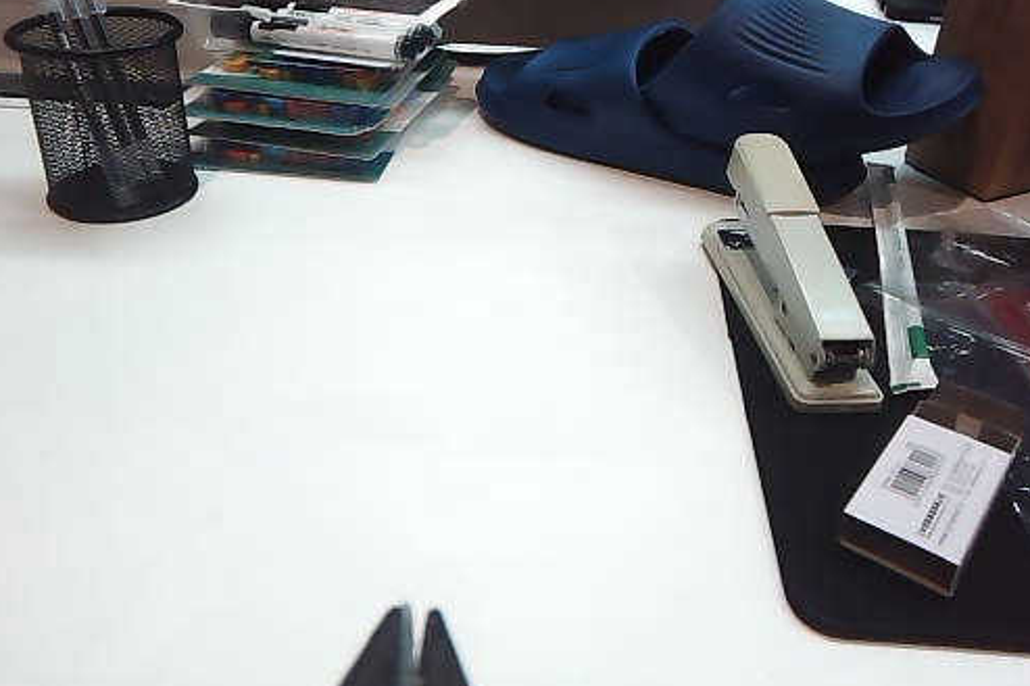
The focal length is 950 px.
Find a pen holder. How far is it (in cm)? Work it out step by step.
Position in the image: (107, 105)
Opposite edges: (95, 49), (115, 221)
Apparent size = sqrt((115 - 95)^2 + (221 - 49)^2) = 173 px
Real size ≈ 9.5 cm
Distance = focal length * real size / apparent size = 950 * 9.5 / 173 = 52.2 cm
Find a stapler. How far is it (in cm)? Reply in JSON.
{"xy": [774, 257], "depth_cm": 43.5}
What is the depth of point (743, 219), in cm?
55.7
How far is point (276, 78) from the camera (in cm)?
61.9
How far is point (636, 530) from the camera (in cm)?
33.7
